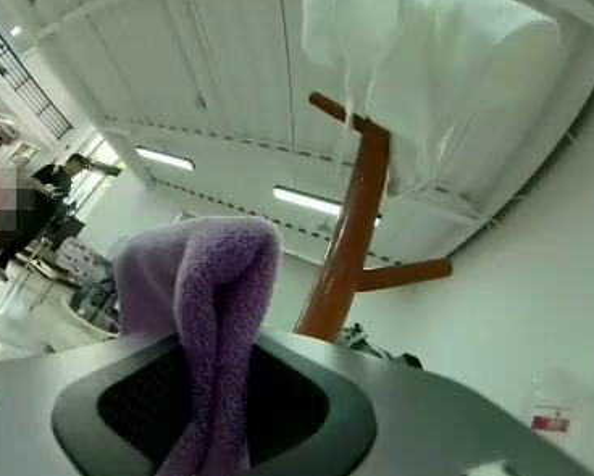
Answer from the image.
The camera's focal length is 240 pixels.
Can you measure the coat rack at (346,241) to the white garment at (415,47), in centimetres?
14.7 cm.

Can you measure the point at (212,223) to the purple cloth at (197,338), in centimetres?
4.1 cm.

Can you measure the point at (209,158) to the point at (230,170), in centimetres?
35.6 cm.

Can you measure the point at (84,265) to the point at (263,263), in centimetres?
476.4 cm.

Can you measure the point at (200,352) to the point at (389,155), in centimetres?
23.3 cm.

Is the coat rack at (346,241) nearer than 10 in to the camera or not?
Yes.

